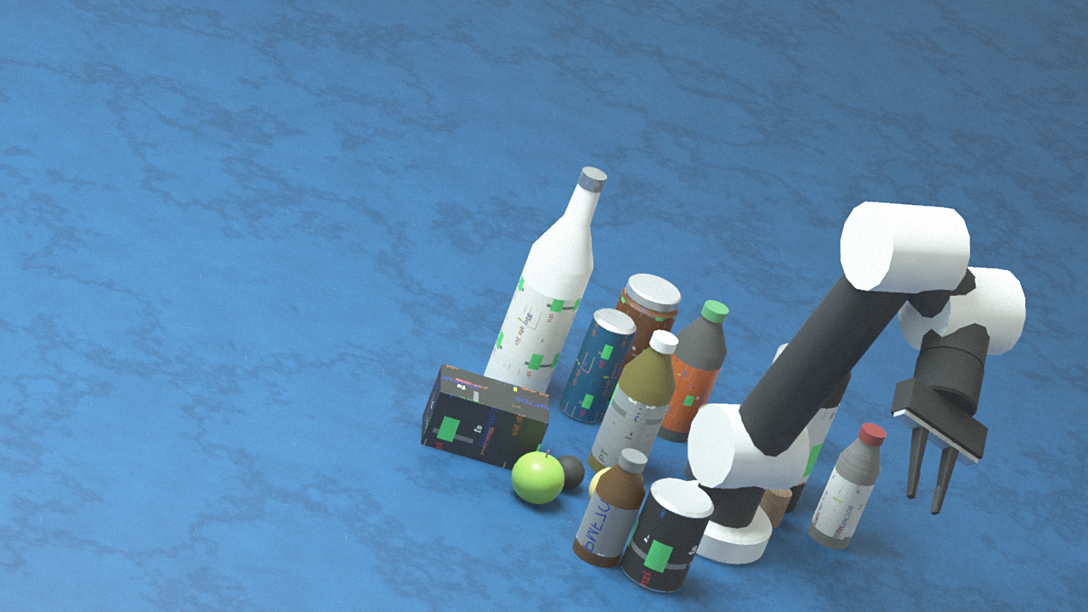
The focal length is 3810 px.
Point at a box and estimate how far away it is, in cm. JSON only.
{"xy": [484, 417], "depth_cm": 434.8}
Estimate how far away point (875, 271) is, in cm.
407.6
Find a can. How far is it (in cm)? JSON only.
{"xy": [597, 365], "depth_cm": 449.6}
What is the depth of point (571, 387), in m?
4.524
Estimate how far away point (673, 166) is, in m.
5.259
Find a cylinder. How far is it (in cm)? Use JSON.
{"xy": [775, 504], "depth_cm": 445.0}
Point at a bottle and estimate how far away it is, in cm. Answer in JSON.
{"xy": [848, 490], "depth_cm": 443.4}
